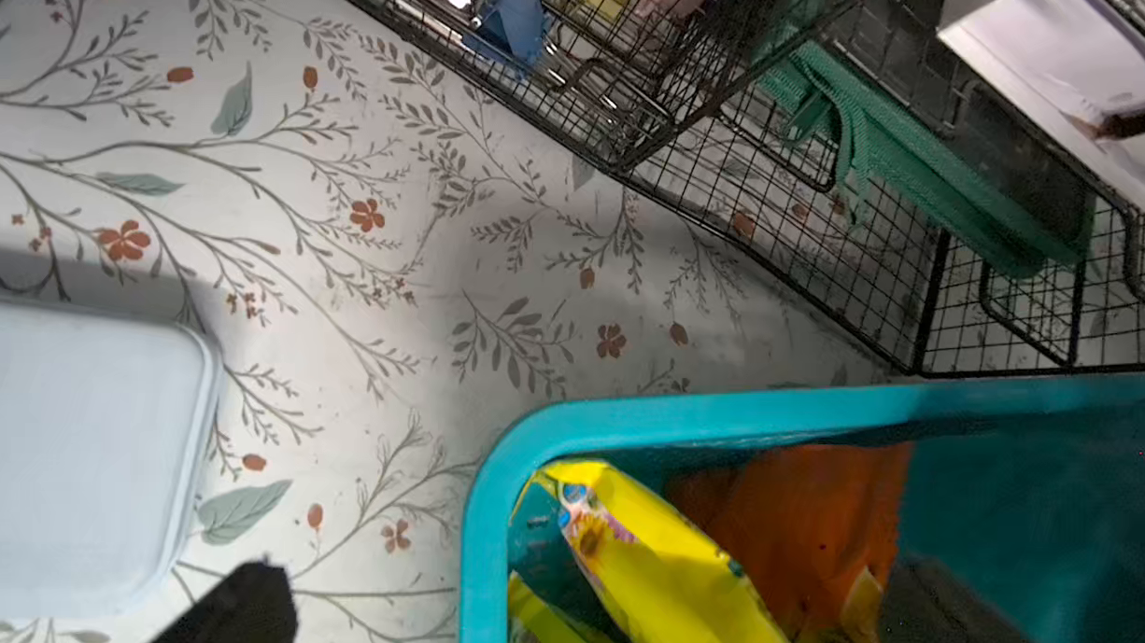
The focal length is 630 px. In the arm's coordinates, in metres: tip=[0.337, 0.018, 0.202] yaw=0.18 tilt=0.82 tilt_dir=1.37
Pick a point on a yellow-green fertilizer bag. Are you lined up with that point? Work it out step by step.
Yellow-green fertilizer bag: pixel (675, 592)
Going straight down, the gripper lands at: (465, 518)
Error right in the image ≈ 0.060 m
Error up in the image ≈ -0.020 m
Image right, in the arm's axes = (cos(yaw), sin(yaw)) = (cos(0.18), sin(0.18)) = (0.984, 0.179)
Image up, in the arm's axes = (-sin(yaw), cos(yaw)) = (-0.179, 0.984)
Move = error right × image right + error up × image up = 0.060 × (0.984, 0.179) + (-0.020) × (-0.179, 0.984) = (0.063, -0.009) m
Target = tip + move = (0.337, 0.018) + (0.063, -0.009) = (0.400, 0.009) m
Distance to move = √(0.063² + (-0.009)²) = 0.064 m
Lined up (within 0.02 m)? 0.064 ≥ 0.02, so no
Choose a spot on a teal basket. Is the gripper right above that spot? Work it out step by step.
Teal basket: pixel (657, 436)
Going straight down, the gripper lands at: (465, 518)
Error right in the image ≈ 0.059 m
Error up in the image ≈ 0.020 m
Image right, in the arm's axes = (cos(yaw), sin(yaw)) = (cos(0.18), sin(0.18)) = (0.984, 0.179)
Image up, in the arm's axes = (-sin(yaw), cos(yaw)) = (-0.179, 0.984)
Move = error right × image right + error up × image up = 0.059 × (0.984, 0.179) + 0.020 × (-0.179, 0.984) = (0.054, 0.030) m
Target = tip + move = (0.337, 0.018) + (0.054, 0.030) = (0.391, 0.048) m
Distance to move = √(0.054² + 0.030²) = 0.062 m
Lined up (within 0.02 m)? 0.062 ≥ 0.02, so no
